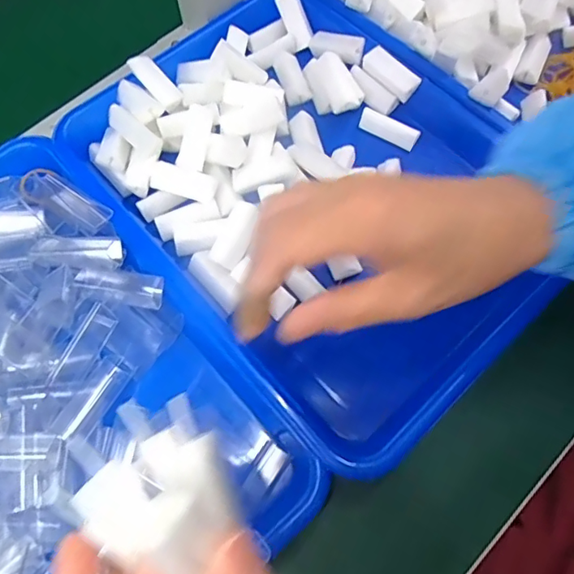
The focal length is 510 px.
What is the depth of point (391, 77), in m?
0.384
